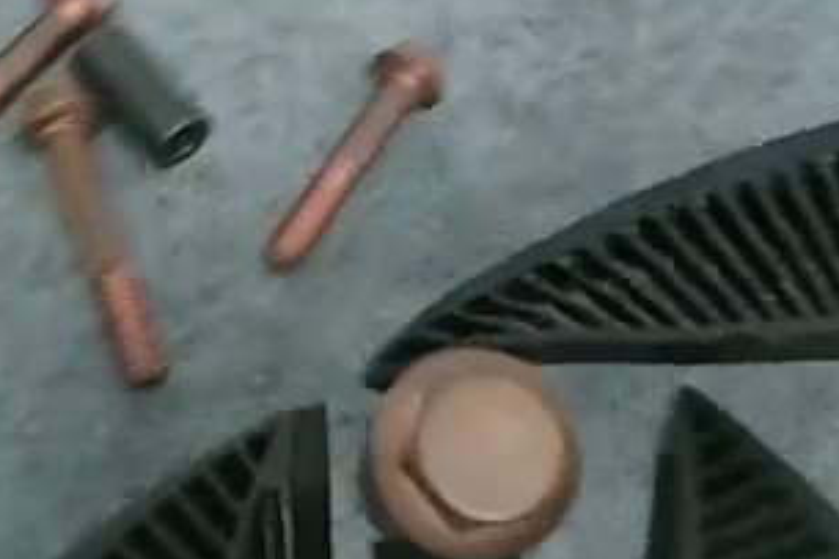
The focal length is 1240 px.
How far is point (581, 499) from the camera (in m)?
0.293
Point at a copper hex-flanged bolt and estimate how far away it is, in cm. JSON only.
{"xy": [59, 122], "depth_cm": 28.8}
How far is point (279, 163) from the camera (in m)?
0.317
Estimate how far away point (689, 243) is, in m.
0.136
